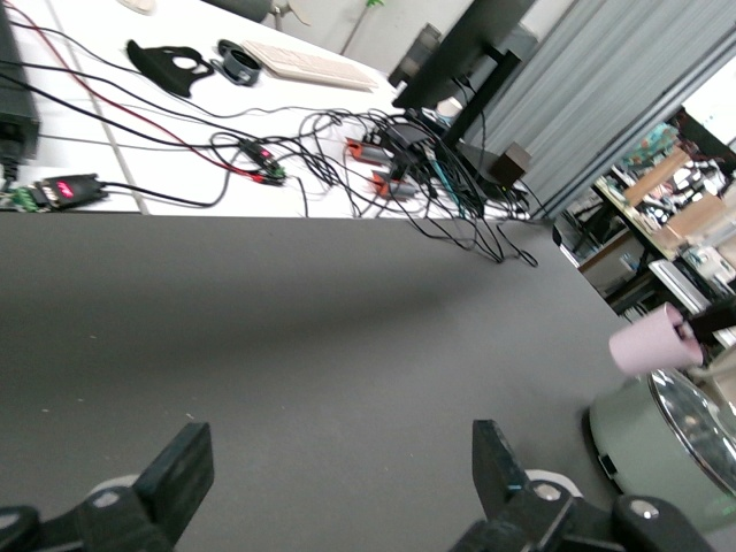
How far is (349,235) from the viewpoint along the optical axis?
0.730 meters

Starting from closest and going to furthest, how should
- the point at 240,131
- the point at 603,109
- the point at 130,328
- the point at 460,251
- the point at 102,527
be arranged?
the point at 102,527 → the point at 130,328 → the point at 240,131 → the point at 460,251 → the point at 603,109

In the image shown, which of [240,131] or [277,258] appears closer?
[277,258]

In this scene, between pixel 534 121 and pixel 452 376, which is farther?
pixel 534 121

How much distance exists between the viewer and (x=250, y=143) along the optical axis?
2.416 feet

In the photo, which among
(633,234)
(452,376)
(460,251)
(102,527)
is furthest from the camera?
(633,234)

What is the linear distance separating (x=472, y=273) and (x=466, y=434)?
0.386 meters

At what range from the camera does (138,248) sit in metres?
0.479

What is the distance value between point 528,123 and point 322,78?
66.09 inches

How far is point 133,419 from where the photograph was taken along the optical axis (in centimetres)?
36.8

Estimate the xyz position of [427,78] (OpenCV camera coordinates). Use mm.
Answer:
(105, -382, 839)

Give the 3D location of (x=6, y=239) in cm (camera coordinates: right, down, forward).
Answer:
(-33.4, -3.7, 40.4)

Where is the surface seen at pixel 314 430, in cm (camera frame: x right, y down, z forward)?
(-5.9, 15.5, 46.0)

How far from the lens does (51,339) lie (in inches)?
14.60

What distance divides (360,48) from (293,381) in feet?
7.985

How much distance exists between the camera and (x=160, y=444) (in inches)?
14.46

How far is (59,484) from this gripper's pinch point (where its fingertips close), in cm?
27.1

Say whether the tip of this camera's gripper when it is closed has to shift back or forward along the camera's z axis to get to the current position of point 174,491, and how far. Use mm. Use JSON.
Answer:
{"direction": "back", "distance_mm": 42}

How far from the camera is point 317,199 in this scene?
753 millimetres

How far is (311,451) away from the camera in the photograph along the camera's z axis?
44.2 centimetres

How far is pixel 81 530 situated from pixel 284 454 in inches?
13.68

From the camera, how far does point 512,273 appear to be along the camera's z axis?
3.323ft

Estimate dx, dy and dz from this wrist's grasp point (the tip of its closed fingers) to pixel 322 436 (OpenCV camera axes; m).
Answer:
(-0.041, 0.099, 0.297)

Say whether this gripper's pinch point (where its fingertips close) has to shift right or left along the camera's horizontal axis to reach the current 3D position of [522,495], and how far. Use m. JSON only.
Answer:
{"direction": "right", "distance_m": 0.047}

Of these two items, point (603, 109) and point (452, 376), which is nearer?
point (452, 376)

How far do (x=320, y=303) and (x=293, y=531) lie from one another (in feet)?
0.912

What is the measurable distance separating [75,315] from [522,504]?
1.378ft
